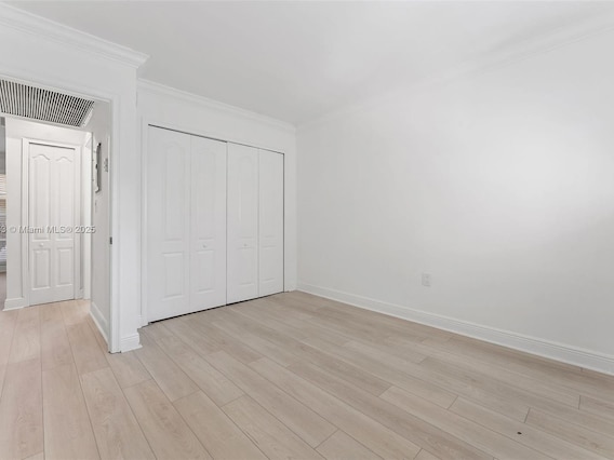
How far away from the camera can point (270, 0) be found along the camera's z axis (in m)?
1.91

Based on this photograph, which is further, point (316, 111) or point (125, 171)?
point (316, 111)

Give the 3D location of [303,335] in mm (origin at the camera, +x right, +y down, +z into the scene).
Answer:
(-39, 1031, 2771)

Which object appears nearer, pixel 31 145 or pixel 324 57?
pixel 324 57

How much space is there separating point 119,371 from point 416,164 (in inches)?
130

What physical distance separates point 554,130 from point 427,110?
111 cm

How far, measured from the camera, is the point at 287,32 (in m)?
2.24

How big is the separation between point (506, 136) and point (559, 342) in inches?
69.6

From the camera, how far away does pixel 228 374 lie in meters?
2.06

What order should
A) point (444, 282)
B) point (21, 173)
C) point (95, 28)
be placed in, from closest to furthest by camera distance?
point (95, 28) < point (444, 282) < point (21, 173)

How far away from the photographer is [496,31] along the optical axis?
7.42 feet

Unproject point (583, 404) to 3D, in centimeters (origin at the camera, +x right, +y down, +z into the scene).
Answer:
(169, 107, 177)

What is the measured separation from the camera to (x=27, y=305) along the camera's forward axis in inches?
142

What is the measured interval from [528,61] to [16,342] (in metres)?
5.10

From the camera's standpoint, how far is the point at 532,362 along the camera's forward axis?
2.27 m

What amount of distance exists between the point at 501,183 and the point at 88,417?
3472 millimetres

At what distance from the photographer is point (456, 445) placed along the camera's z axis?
4.69ft

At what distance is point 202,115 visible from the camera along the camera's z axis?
11.2ft

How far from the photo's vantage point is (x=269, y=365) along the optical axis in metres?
2.19

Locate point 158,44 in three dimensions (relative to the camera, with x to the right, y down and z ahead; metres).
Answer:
(-1.25, -1.55, 2.36)

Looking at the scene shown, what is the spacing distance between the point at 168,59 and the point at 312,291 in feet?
10.9

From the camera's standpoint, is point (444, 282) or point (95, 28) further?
point (444, 282)

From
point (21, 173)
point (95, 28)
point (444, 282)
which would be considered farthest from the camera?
point (21, 173)
